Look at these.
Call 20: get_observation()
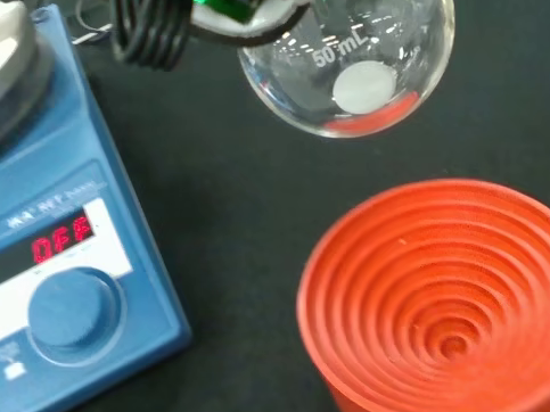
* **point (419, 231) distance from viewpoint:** 10 inches
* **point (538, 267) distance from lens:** 9 inches
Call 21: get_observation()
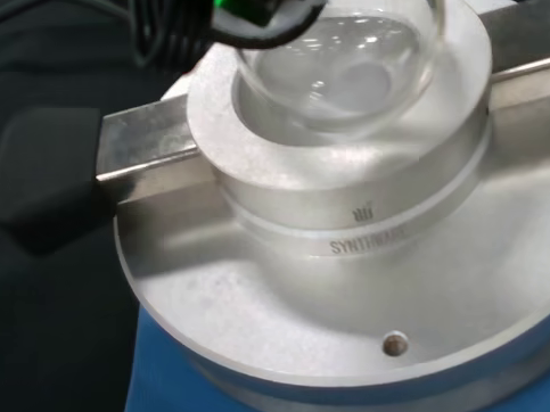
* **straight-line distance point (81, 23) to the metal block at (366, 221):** 13 inches
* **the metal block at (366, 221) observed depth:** 6 inches
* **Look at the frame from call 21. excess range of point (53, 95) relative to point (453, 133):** 10 inches
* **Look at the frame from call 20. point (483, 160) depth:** 13 inches
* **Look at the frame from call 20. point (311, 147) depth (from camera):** 15 inches
